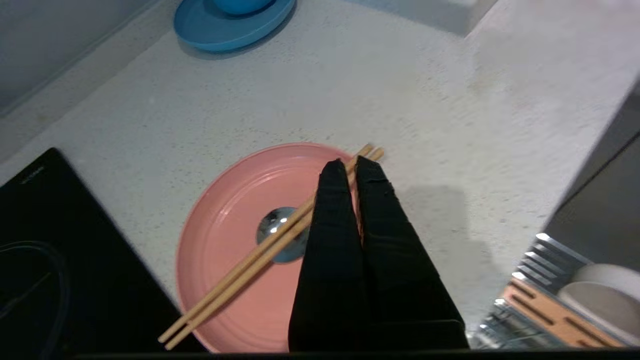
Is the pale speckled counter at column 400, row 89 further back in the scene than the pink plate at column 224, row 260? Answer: Yes.
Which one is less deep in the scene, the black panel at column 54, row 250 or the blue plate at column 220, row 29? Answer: That's the black panel.
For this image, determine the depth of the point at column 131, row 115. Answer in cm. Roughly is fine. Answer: Maybe 46 cm.
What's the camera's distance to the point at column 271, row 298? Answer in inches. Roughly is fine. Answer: 11 in, roughly.
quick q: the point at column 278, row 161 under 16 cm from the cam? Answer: No.
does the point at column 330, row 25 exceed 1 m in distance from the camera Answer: No.
